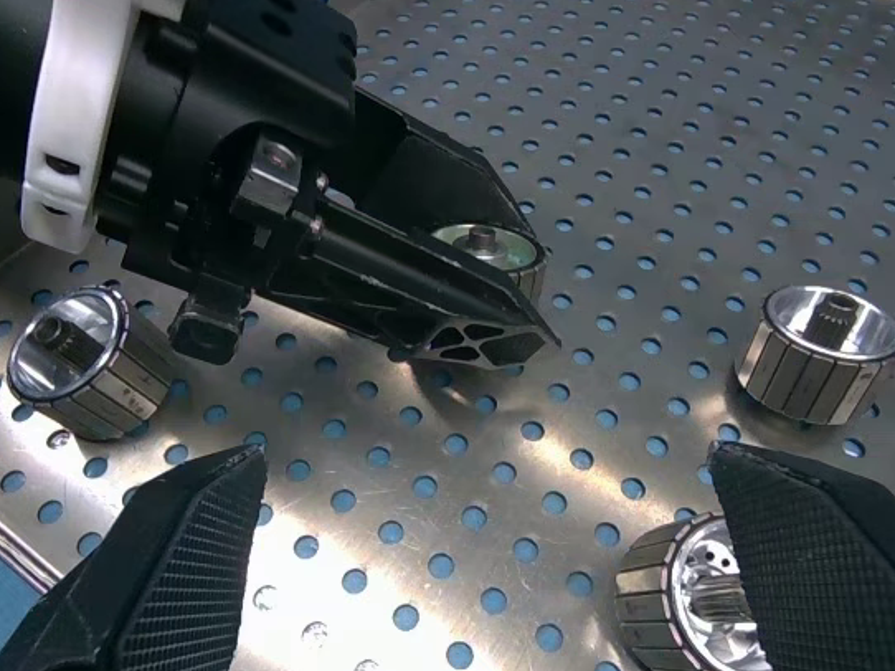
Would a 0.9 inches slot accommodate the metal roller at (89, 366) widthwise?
no
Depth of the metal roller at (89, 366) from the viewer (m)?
It's 0.173 meters away.
